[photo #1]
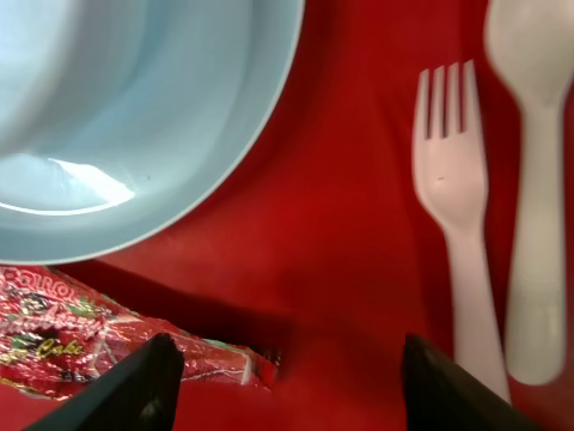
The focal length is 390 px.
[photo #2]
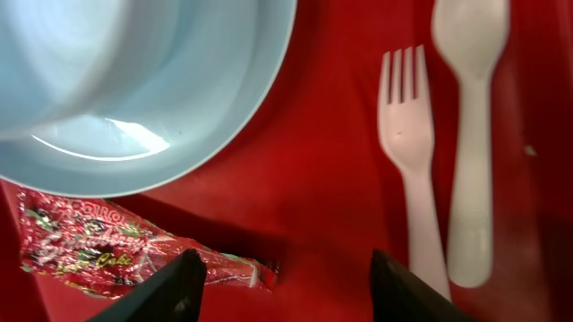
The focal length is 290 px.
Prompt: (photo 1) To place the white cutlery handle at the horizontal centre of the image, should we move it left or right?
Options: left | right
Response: left

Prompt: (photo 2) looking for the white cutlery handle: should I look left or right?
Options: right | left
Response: right

